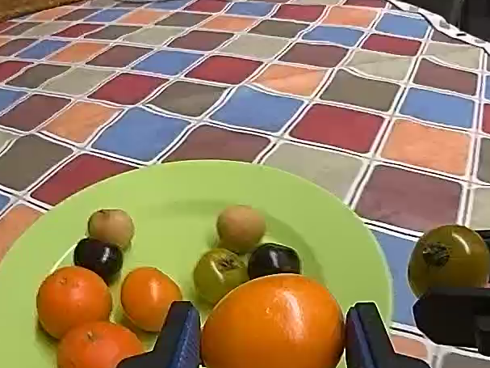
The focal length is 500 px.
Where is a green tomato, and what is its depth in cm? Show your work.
Pixel: (221, 269)
Edge pixels: (195, 289), (239, 256)
Size in the image = √((239 − 195)² + (289 − 256)²) = 55 px
True size ≈ 2.8 cm
Distance = focal length × true size / size in the image = 500 × 2.8 / 55 = 25.5 cm
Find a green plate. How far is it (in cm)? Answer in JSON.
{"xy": [177, 200], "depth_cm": 32.1}
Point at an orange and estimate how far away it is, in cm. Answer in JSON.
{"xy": [275, 335], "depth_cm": 11.6}
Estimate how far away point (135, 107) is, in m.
0.461
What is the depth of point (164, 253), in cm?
29.2
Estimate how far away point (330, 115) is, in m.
0.435
